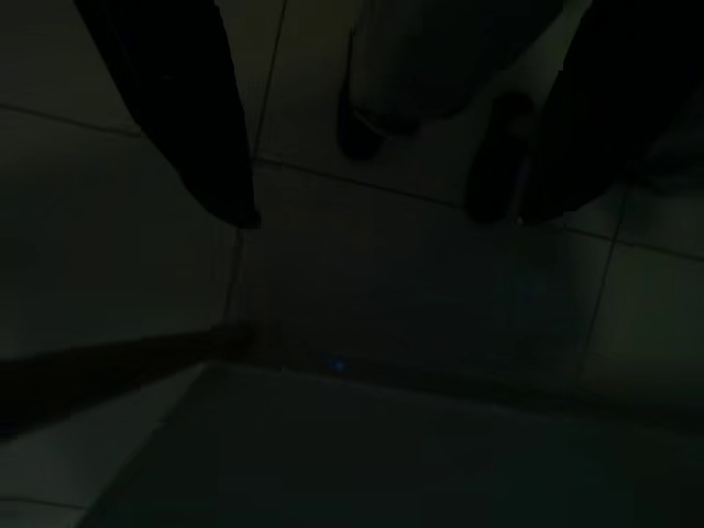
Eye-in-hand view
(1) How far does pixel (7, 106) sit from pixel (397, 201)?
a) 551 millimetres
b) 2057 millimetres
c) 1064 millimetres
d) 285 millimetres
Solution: a
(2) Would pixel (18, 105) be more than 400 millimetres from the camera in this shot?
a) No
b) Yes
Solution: b
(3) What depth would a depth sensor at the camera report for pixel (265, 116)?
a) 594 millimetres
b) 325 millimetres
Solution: a
